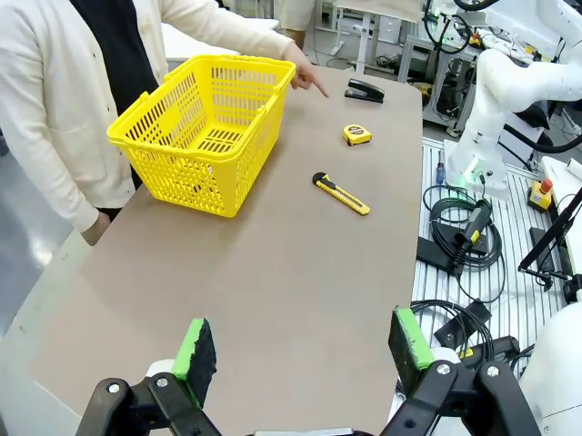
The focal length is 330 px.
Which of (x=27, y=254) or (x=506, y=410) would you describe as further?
(x=27, y=254)

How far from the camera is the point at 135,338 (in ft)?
1.53

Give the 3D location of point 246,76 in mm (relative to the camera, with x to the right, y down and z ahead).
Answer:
(-98, -332, 702)

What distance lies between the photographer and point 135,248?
0.57 meters

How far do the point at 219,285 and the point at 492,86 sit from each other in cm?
80.0

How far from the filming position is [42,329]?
49.82 inches

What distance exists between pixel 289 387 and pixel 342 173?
0.46 metres

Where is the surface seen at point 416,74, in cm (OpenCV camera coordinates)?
(120.2, -138.2, 273.8)

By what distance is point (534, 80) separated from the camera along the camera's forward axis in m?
0.58

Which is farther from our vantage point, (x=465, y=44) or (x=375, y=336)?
(x=465, y=44)

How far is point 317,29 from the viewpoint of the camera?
3656mm

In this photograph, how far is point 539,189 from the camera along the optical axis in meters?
0.84

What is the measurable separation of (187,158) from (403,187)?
0.47 meters

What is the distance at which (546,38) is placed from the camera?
1900mm

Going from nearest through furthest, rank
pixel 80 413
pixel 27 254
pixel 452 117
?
pixel 80 413
pixel 27 254
pixel 452 117

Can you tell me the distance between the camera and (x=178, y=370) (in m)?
0.10

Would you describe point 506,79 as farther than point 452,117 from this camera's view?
No

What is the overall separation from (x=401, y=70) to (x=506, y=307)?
2111 millimetres

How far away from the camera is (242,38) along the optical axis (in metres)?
0.73

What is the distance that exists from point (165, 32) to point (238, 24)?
1004mm

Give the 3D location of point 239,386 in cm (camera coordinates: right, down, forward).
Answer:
(-7.3, 24.0, 43.2)

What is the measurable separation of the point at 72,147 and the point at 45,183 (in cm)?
9.8

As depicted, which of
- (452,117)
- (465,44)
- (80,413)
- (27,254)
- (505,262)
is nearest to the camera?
(80,413)
